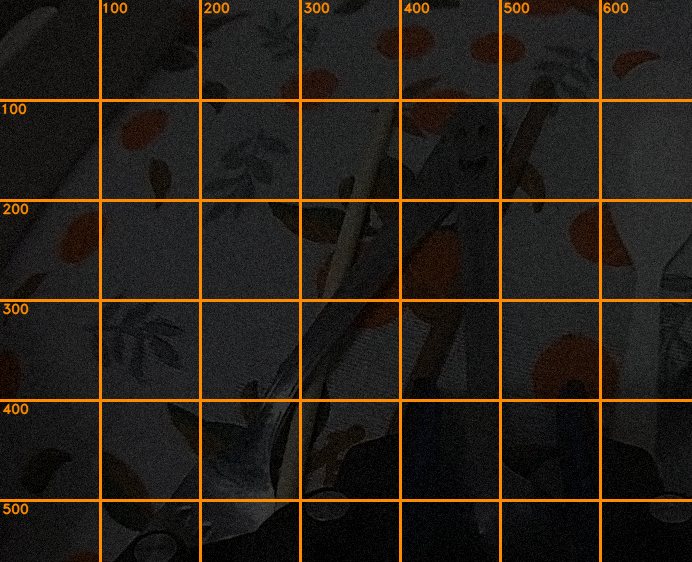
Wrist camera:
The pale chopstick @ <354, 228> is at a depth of 6 inches.
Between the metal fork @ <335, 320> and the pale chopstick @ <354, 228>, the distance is 1 inch.
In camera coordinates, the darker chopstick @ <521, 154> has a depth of 6 inches.
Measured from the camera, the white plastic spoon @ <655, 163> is 5 inches away.
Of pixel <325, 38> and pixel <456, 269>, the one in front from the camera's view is pixel <456, 269>.
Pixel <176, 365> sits 6 inches from the camera.
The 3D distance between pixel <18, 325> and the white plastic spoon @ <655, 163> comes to 8 inches.
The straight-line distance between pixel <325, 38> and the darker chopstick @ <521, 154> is 4 inches.
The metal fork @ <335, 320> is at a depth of 6 inches.
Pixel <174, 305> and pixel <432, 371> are 3 inches apart.
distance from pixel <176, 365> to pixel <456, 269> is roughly 3 inches
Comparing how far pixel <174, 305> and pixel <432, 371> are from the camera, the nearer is pixel <432, 371>.
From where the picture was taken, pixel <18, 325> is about 7 inches away.
